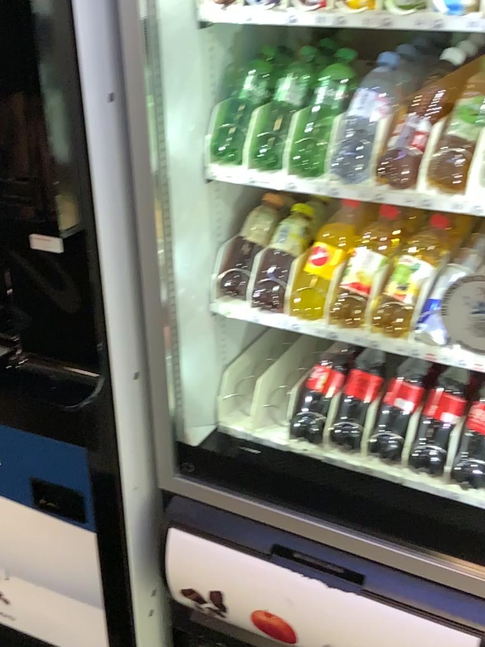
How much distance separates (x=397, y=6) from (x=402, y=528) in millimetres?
847

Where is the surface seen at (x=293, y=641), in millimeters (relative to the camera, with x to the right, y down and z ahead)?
(93, 569, 1619)

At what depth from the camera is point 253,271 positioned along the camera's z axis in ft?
5.46

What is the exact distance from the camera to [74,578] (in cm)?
173

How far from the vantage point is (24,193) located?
4.52 feet

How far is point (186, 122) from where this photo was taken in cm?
153

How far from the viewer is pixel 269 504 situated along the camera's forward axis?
160 centimetres

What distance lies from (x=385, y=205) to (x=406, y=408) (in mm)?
406

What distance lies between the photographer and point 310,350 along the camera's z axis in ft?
6.34

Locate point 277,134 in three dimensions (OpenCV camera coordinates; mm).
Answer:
(61, -329, 1526)

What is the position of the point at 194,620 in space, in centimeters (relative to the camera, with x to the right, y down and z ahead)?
(-10, 59, 180)

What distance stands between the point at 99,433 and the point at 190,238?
39cm

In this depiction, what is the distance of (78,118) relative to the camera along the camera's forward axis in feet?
4.45

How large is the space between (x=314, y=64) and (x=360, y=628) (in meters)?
0.98

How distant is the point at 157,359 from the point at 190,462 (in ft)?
0.69

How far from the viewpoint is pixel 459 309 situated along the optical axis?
4.53 ft

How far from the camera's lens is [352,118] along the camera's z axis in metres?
1.47
